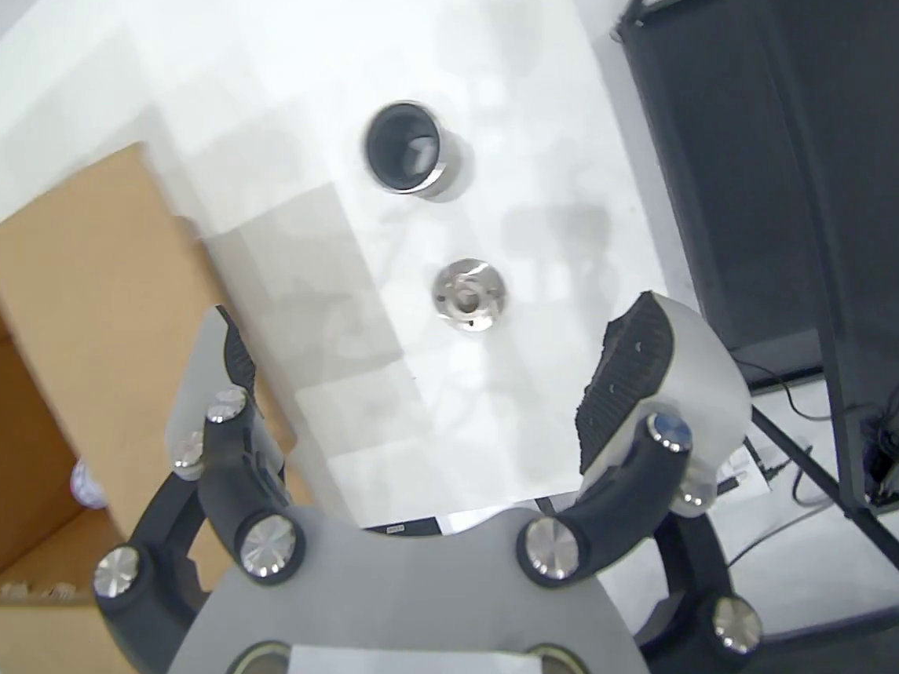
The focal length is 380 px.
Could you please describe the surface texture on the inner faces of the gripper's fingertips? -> The inner faces of the fingertips have a black, ridged texture.
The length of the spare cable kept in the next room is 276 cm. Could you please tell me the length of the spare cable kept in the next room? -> The spare cable is 276 cm long.
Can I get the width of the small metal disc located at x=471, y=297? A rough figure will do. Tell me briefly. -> Roughly 0.06 m.
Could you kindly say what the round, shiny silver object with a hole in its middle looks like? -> It looks like a small metal disc or flange with a central hole.
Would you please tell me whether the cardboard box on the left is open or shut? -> The cardboard box is open.
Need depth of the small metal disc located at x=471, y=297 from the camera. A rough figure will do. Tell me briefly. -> Roughly 0.29 m.
